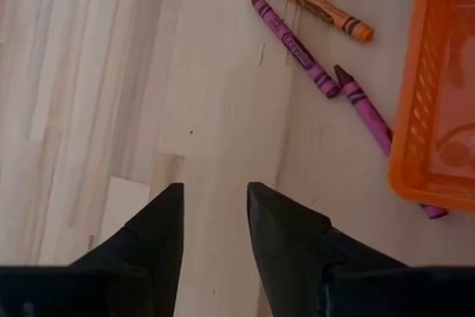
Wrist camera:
In the photo, does the orange tray near (454, 161) lie right or left of the purple crayon near (326, 83)?
Right
Taking the pink-purple crayon near (356, 94) as the fixed target, in which direction, right or left, must the orange tray near (454, 161) travel within the frame?
Left
With respect to the picture, does the pink-purple crayon near (356, 94) head down or up to reach the orange tray near (454, 161)?
Down
I need the image direction: is the orange tray near (454, 161) up or down from the purple crayon near (326, 83) in this shot?
Down
